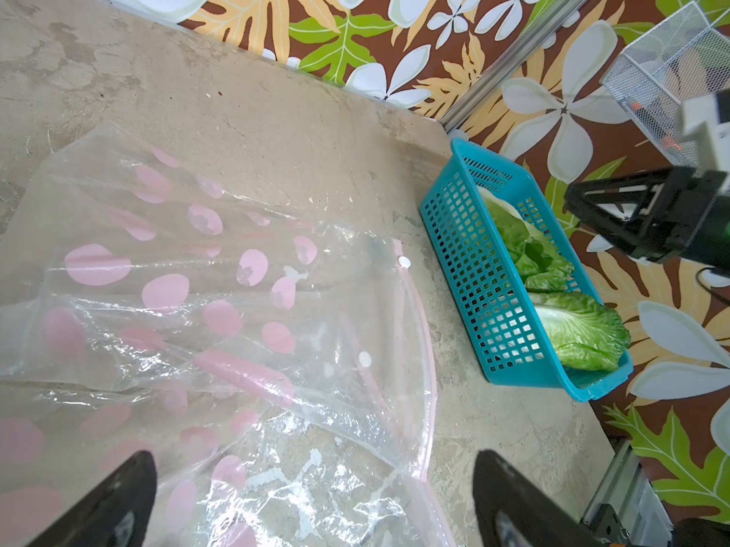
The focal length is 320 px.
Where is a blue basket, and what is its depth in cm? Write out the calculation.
Position in the image: (515, 352)
Edges: (452, 158), (574, 398)
Span in the image = √((574 − 452)² + (398 − 158)²) = 269 px
Real span ≈ 31.5 cm
Distance from the camera = focal length × real span / span in the image = 320 × 31.5 / 269 = 37.5 cm
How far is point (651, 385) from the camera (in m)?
0.578
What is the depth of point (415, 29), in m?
0.570
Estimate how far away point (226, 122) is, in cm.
38.2
